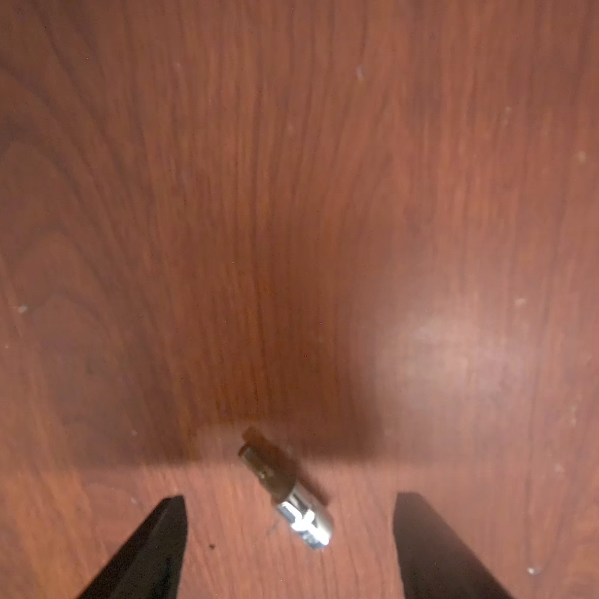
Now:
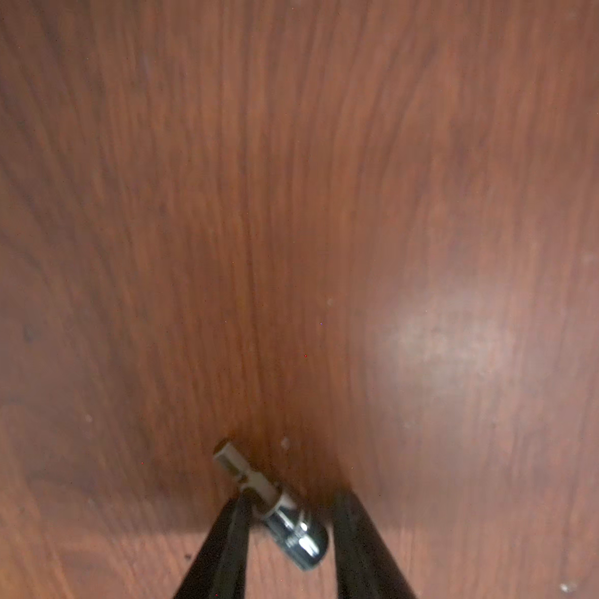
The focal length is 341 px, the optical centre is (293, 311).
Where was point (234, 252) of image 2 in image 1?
[247, 304]
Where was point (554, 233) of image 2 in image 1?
[491, 283]
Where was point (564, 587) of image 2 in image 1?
[531, 570]
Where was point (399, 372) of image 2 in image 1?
[378, 391]
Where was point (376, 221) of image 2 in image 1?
[354, 279]
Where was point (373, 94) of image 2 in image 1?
[347, 191]
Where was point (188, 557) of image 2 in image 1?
[212, 547]
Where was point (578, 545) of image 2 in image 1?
[538, 533]
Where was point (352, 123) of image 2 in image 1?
[333, 211]
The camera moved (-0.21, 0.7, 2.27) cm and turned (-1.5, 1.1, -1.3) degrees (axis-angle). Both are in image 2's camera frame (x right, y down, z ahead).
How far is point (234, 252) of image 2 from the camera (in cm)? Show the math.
Same point in image 1: (247, 304)
Lens distortion: small
Corrected for the turn = (247, 304) rotated by (1.5, -1.1, 1.3) degrees = (241, 294)
Disparity in y = 294 − 252 = 42 px
Pixels from centre = 294 − 311 = -17 px
Depth = (focal length × move down − pixels from centre × move ahead) / disparity = (341 × 0.7 − (-17) × 2.27) / 42 = (238.7 − (-38.59)) / 42 = 277.29 / 42 = 6.6 cm
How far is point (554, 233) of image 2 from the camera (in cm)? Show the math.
Same point in image 1: (491, 283)
Lens distortion: small
Corrected for the turn = (491, 283) rotated by (1.5, -1.1, 1.3) degrees = (483, 279)
Disparity in x = 483 − 554 = -71 px
Pixels from centre = 483 − 293 = 190 px
Depth = (focal length × move right − pixels from centre × move ahead) / disparity = (341 × (-0.21) − 190 × 2.27) / (-71) = (-71.61 − 431.3) / (-71) = -502.91 / (-71) = 7.1 cm
